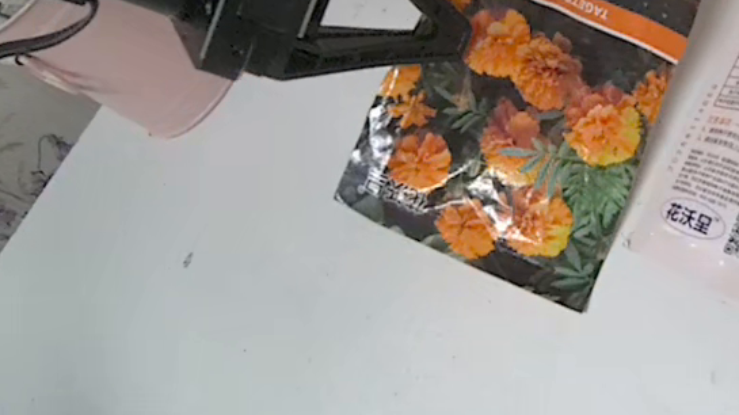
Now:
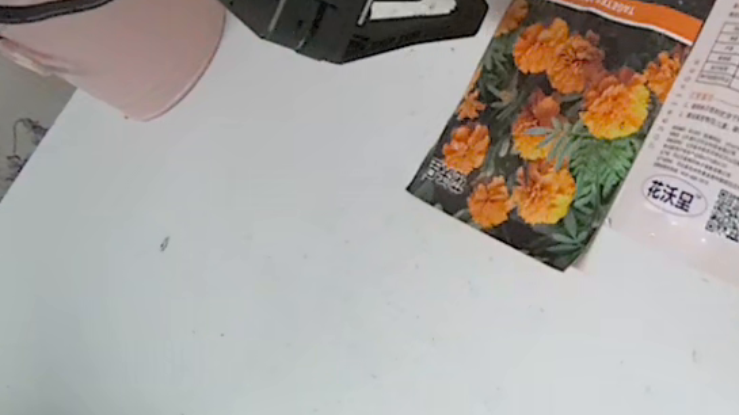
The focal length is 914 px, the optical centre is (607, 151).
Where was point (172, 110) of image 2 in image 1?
[196, 128]
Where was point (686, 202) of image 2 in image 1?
[705, 225]
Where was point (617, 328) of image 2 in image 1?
[636, 350]
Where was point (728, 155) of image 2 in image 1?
out of view
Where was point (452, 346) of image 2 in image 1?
[472, 364]
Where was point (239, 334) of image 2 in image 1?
[261, 350]
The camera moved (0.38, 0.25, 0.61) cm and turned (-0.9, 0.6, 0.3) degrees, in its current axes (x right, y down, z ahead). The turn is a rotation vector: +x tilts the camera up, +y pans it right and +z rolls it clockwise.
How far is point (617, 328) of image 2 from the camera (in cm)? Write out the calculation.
Same point in image 1: (636, 350)
Lens distortion: small, but non-square pixels can throw off triangulation
Depth ≈ 33.4 cm
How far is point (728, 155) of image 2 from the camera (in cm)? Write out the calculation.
Same point in image 1: out of view, so can't triangulate
Depth ≈ 34.2 cm
